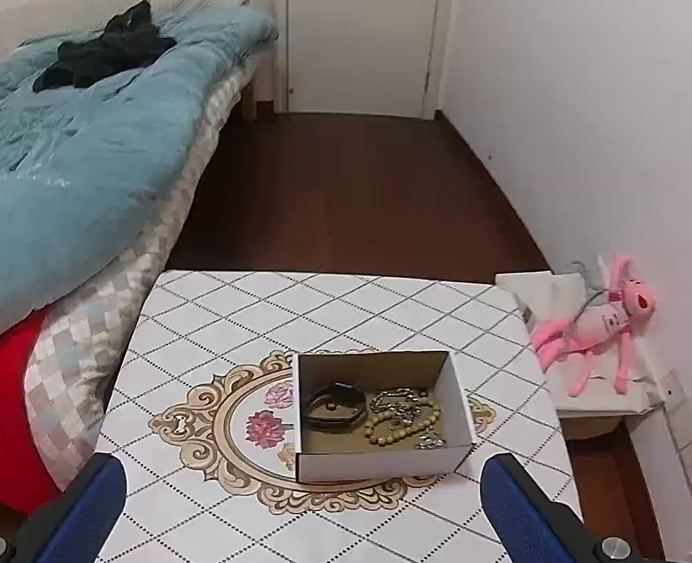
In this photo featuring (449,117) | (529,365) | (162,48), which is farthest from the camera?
(449,117)

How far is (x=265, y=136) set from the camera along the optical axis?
2069 mm

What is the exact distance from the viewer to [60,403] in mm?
424

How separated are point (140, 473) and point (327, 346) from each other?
280 mm

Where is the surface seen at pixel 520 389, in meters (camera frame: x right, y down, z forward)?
(0.233, 0.136, 0.524)

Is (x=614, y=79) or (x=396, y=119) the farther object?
(x=396, y=119)

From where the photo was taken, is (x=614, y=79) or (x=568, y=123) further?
(x=568, y=123)

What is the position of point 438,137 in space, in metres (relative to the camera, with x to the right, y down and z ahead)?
(0.522, -0.804, 2.270)

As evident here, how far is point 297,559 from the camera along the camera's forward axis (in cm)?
34.6

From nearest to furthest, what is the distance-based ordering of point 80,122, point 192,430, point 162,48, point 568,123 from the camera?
point 192,430
point 80,122
point 568,123
point 162,48

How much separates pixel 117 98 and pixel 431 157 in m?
1.488

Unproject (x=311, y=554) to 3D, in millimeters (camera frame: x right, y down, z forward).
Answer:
(-28, 260, 352)

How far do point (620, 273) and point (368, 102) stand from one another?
1.836 meters

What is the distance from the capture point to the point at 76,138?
624mm

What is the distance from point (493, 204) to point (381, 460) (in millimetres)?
1574

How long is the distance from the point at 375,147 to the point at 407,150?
159mm

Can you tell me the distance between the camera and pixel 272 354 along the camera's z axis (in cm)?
53.1

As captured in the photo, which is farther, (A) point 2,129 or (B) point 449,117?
(B) point 449,117

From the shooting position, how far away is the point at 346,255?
1401mm

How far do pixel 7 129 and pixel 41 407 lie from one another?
0.996 metres

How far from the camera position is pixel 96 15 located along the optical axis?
161.0 centimetres

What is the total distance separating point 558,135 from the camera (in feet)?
4.062

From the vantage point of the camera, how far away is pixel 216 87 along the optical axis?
4.155 feet
